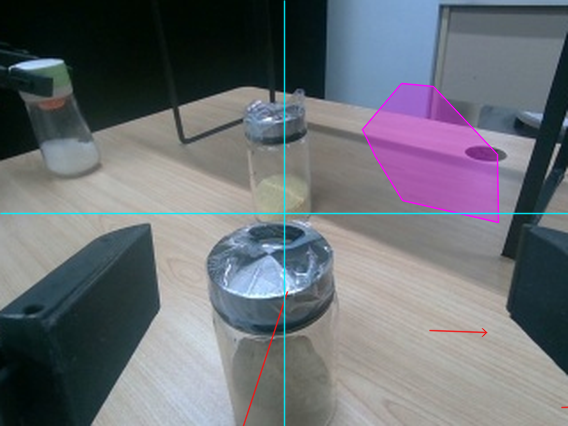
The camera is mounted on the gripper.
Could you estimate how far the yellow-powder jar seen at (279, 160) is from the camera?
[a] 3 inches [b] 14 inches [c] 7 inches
b
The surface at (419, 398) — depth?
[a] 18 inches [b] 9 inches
b
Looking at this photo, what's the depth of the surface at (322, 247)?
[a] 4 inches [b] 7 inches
b
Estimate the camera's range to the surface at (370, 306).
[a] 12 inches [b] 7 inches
a
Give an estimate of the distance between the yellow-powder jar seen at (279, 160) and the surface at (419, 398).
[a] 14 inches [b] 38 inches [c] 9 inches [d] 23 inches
c
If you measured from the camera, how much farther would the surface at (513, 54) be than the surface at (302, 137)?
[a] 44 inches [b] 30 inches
a
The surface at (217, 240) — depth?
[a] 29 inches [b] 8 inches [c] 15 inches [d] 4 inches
c
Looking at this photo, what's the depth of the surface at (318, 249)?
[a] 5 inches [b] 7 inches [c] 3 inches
b
